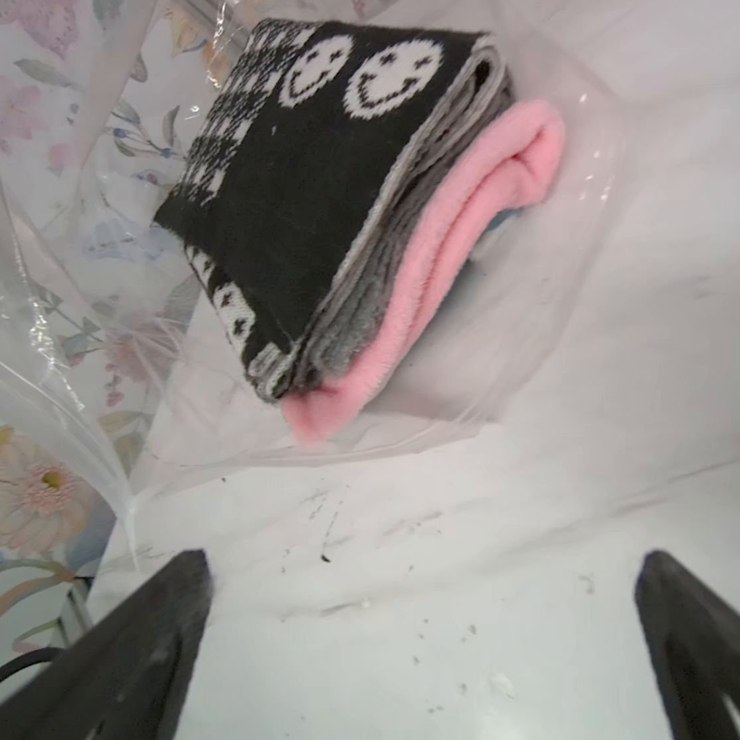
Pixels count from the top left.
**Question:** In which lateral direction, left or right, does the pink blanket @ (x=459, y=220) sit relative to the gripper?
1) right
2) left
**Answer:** 1

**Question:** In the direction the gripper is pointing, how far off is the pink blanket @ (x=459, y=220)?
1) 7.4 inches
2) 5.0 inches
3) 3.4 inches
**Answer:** 1

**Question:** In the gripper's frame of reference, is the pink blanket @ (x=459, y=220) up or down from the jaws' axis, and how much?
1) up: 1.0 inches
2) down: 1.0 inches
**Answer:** 1

